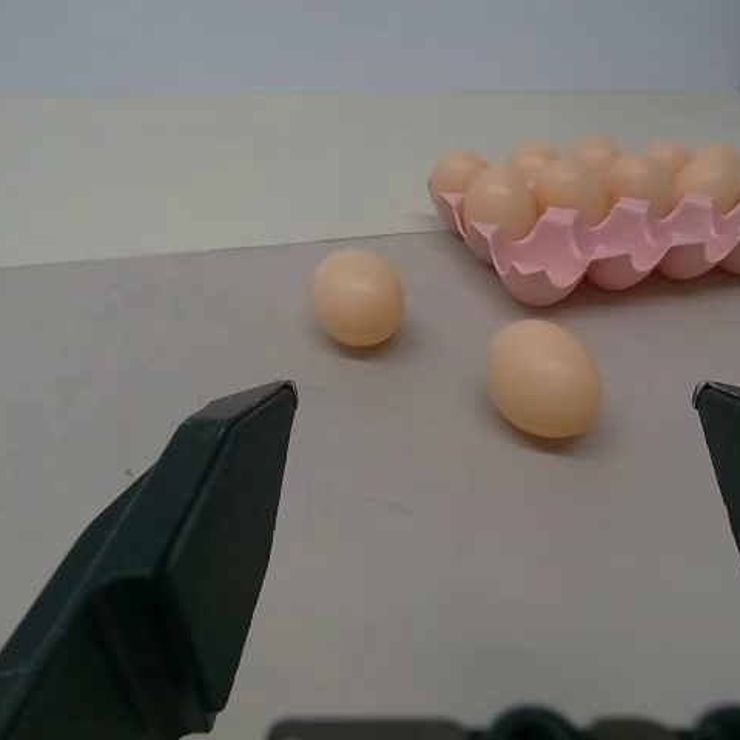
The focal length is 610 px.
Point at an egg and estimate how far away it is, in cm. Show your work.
Position in the image: (541, 373)
Edges: (544, 321), (544, 437)
Size in the image = 437 - 321 = 116 px
True size ≈ 4.3 cm
Depth = focal length · true size / size in the image = 610 · 4.3 / 116 = 22.6 cm
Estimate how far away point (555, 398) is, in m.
0.213
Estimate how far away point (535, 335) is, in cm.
22.1
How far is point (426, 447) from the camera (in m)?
0.215
